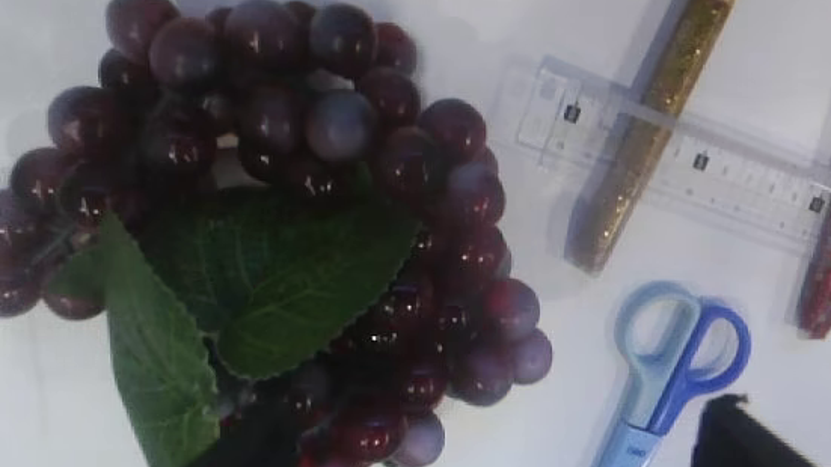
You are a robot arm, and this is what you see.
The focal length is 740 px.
Going straight to the green leaf seen at (353,250) from the grape seen at (139,14), does the wrist move toward the image's right or left side?

Right

If a scanner bar swept this photo starting at its right side, which would it pass over sooner, the green leaf seen at (353,250) or the grape seen at (139,14)?

The green leaf

